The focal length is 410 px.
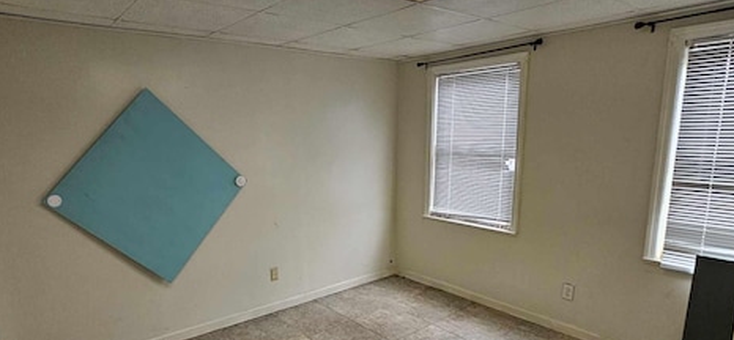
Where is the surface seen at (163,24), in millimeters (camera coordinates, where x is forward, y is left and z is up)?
(2450, 1264, 895)

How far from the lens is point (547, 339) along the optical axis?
311 cm

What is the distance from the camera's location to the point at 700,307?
2538 millimetres

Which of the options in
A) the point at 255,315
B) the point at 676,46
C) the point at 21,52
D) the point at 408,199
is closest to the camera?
the point at 21,52

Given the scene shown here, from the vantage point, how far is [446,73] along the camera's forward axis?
382 centimetres

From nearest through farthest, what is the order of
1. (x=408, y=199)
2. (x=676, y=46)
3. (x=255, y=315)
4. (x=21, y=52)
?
(x=21, y=52) → (x=676, y=46) → (x=255, y=315) → (x=408, y=199)

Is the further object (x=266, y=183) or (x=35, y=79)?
(x=266, y=183)

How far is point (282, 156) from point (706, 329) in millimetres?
2956

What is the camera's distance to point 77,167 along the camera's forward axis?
92.6 inches

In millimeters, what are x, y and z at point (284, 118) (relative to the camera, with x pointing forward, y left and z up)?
(3358, 700, 419)

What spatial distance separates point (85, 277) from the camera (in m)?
2.44

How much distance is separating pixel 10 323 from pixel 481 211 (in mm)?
3503

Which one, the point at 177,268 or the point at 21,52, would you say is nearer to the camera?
the point at 21,52

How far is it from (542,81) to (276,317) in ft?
9.11

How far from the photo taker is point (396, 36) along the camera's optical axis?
304 cm

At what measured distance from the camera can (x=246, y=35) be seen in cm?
283

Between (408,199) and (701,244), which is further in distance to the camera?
(408,199)

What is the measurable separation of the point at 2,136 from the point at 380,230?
3181 millimetres

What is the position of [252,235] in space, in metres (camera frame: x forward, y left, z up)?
(3.24, 0.94, -0.54)

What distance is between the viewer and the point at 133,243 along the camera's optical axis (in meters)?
2.59

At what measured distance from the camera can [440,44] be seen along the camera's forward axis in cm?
340

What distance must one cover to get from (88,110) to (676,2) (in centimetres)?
340

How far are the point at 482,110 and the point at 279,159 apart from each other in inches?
69.2
